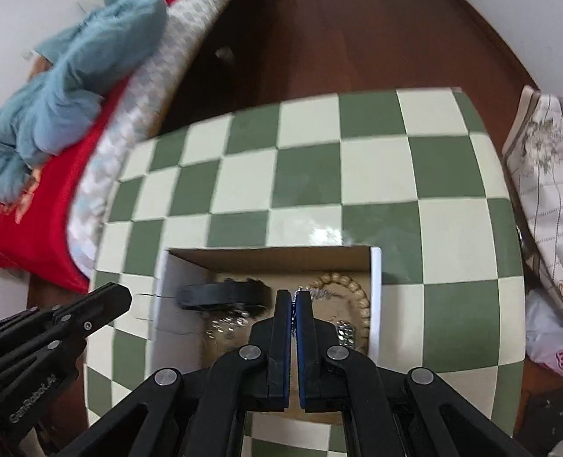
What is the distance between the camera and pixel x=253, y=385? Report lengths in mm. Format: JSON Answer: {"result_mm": 70}
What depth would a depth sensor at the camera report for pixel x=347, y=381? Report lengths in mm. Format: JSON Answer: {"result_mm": 65}
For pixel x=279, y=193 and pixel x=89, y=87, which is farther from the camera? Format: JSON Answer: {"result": "pixel x=89, y=87"}
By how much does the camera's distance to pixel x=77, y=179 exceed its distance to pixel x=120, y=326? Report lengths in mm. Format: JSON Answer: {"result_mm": 118}
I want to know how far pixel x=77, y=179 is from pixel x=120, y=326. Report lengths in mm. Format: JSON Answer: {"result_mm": 327}
